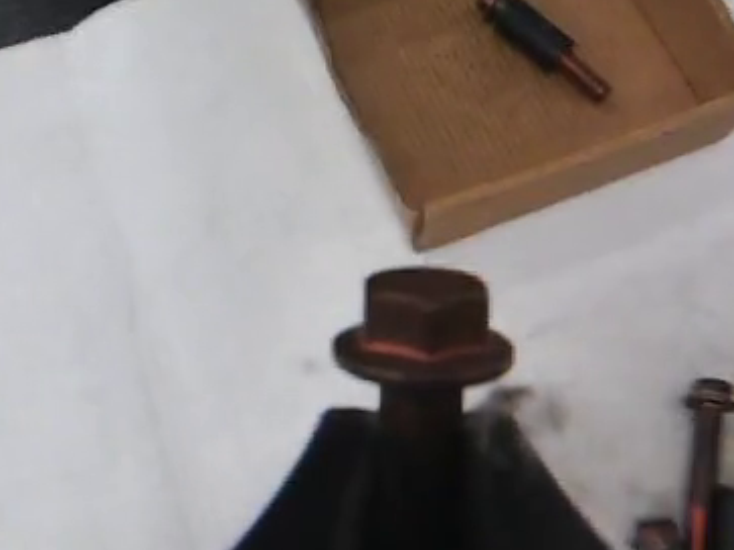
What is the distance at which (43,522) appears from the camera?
36.4 cm

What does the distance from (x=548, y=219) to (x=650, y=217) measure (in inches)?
1.62

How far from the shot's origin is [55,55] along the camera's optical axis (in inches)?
17.00

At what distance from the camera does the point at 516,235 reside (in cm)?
39.9

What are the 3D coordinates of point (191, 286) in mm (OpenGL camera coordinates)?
(-69, -4, -394)

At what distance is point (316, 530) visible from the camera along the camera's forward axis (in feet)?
0.289

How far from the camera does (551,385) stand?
37.8 centimetres

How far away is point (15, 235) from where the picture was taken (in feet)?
1.321

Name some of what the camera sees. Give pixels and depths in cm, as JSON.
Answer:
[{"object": "bolt", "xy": [421, 332], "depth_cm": 10.1}]

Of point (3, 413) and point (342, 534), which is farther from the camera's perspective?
point (3, 413)

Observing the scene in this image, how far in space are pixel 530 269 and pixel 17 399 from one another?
0.200m

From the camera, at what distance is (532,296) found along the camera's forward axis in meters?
0.391

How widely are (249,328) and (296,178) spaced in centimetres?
6.6

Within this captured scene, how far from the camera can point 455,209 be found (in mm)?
375

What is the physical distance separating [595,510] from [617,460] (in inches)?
0.79

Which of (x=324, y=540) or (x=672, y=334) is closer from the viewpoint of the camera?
(x=324, y=540)

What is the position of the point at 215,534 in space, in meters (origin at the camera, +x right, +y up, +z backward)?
(-0.053, -0.091, -0.362)
